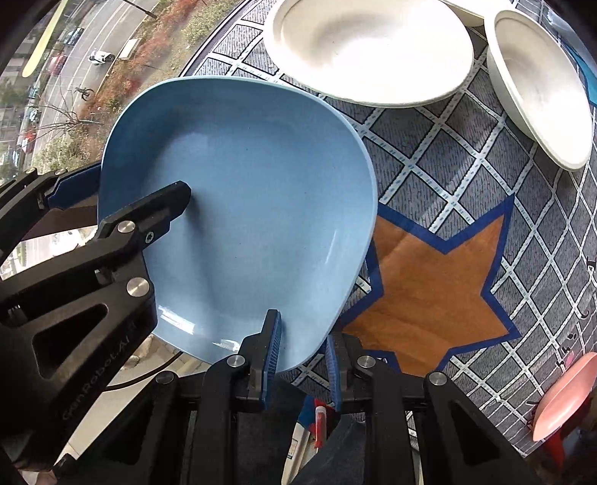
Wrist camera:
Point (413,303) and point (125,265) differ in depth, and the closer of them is point (125,265).
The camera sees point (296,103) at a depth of 8.9 cm.
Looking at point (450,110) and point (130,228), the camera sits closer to point (130,228).
